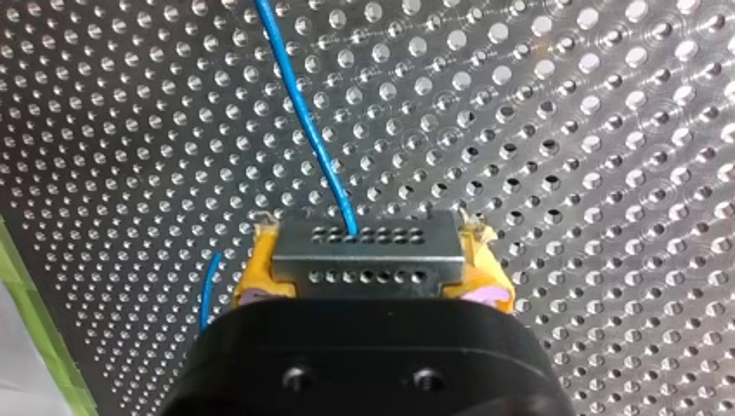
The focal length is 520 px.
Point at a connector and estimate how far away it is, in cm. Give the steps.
Pixel: (347, 267)
Edge pixels: (269, 265), (461, 252)
Size in pixels = √((461 - 269)² + (265 - 252)²) = 192 px
Actual size ≈ 4.3 cm
Depth = focal length · actual size / size in pixels = 520 · 4.3 / 192 = 11.6 cm
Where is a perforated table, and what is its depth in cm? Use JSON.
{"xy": [588, 130], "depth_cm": 26.1}
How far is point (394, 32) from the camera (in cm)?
26.8
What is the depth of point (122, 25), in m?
0.315
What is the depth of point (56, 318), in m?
0.476
